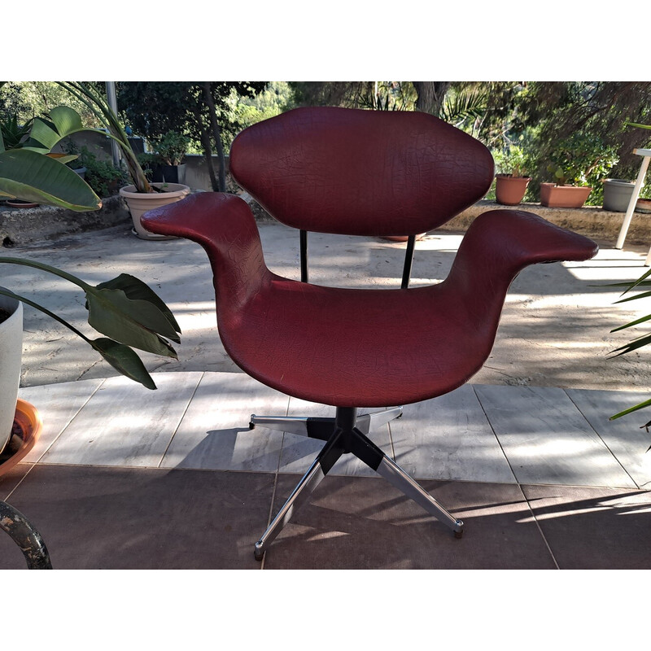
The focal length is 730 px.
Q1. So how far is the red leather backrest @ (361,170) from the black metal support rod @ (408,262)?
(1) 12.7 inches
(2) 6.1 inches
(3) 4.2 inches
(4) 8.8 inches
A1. (4) 8.8 inches

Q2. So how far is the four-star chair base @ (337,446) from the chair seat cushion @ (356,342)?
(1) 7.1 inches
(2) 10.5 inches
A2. (2) 10.5 inches

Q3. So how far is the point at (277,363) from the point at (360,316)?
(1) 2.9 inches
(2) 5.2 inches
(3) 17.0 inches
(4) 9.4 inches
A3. (4) 9.4 inches

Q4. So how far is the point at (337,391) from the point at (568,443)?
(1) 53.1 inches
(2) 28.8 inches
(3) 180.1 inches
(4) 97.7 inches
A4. (2) 28.8 inches

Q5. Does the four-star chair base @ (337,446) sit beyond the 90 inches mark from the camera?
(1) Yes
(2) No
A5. (2) No

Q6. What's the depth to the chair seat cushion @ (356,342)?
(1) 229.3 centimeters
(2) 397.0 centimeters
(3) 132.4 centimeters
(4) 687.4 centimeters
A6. (3) 132.4 centimeters

